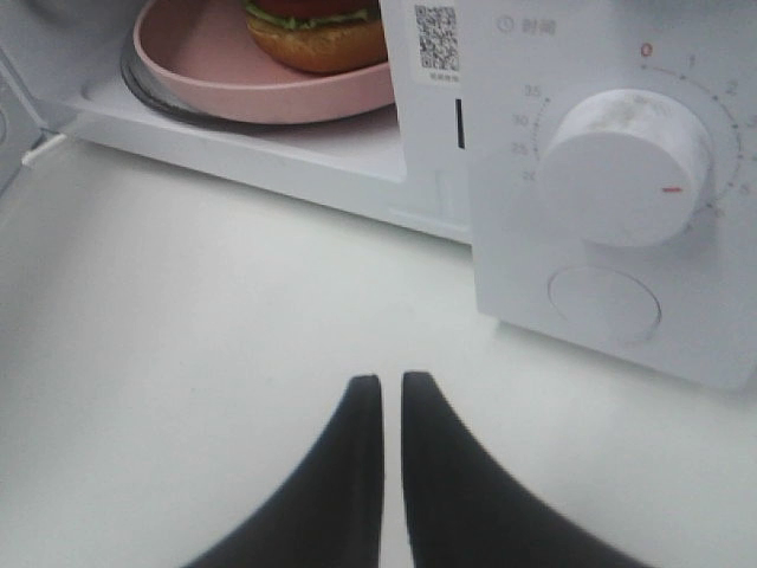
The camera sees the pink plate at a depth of 0.371 metres.
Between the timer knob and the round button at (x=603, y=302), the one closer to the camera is the timer knob.
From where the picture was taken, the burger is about 0.312 metres away.
